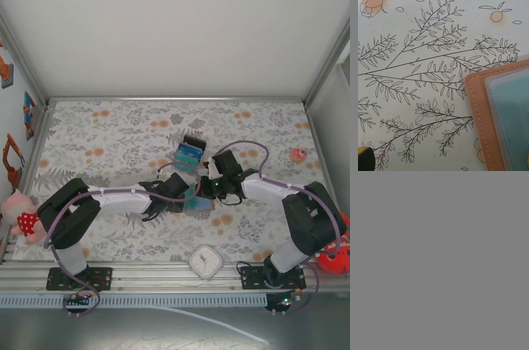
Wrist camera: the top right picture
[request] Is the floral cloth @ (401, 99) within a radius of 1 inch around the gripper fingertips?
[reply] no
